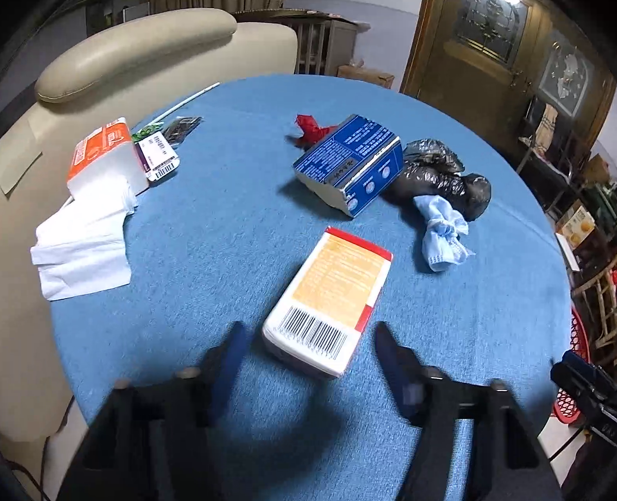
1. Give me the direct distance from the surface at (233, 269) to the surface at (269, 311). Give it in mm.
46mm
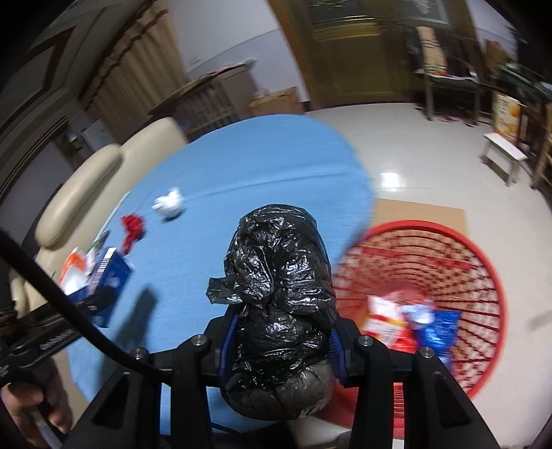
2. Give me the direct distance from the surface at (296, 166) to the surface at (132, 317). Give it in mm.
343mm
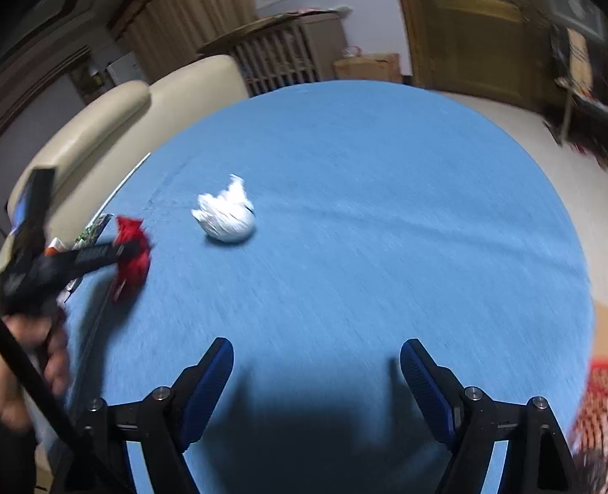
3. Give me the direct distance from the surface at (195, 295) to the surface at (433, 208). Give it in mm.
213mm
